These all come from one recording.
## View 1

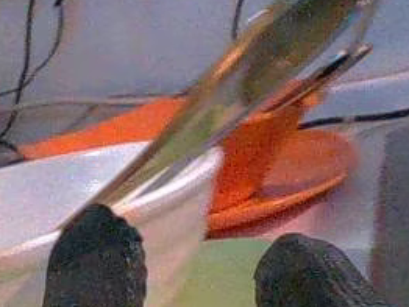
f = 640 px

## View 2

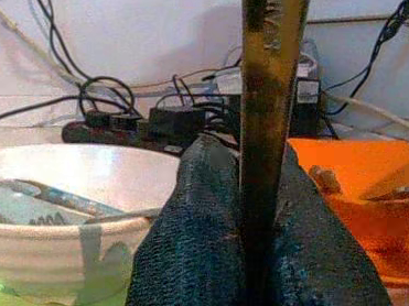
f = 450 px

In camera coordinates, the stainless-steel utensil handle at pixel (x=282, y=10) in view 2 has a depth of 6 centimetres.
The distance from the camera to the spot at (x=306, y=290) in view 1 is 8 centimetres.
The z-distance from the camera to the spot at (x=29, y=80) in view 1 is 64 centimetres.
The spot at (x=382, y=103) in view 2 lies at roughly 59 centimetres from the camera.
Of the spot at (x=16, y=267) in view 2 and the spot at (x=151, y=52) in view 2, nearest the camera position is the spot at (x=16, y=267) in view 2.
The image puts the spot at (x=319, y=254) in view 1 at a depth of 9 centimetres.
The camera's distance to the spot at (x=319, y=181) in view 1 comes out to 39 centimetres.
